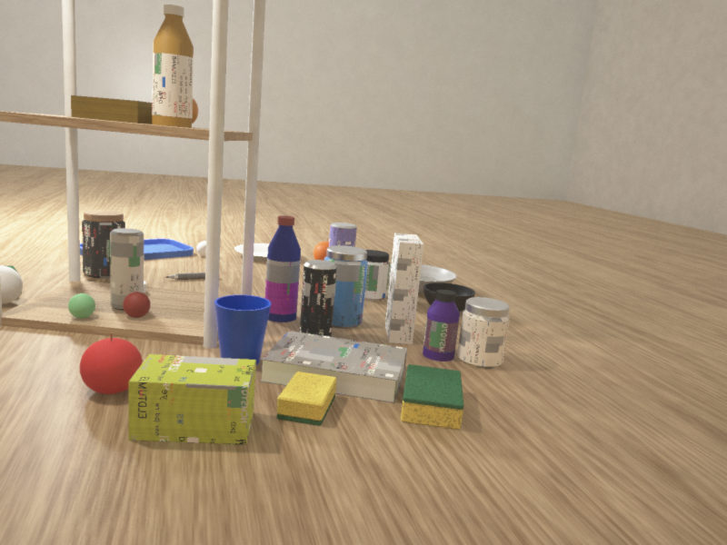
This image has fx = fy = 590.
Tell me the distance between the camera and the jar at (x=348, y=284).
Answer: About 40.4 in.
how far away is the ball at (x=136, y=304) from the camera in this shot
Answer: About 37.2 in.
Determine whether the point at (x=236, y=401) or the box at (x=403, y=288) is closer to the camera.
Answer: The point at (x=236, y=401).
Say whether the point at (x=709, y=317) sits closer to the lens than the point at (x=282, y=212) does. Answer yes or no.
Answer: Yes.
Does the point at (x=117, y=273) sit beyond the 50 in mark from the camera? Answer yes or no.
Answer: No.
